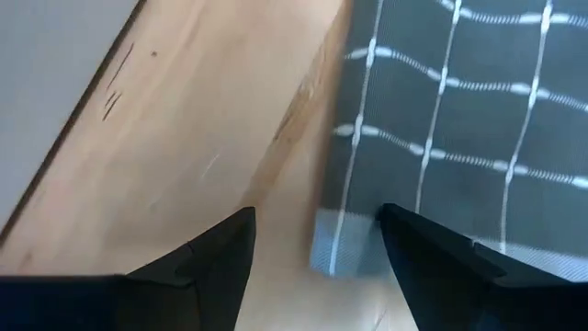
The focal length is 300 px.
| tool-frame planar end effector move to the cloth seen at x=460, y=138 | Right by 56 mm; up by 26 mm |
| approach-axis distance from the fingertips to the cloth | 19 mm |
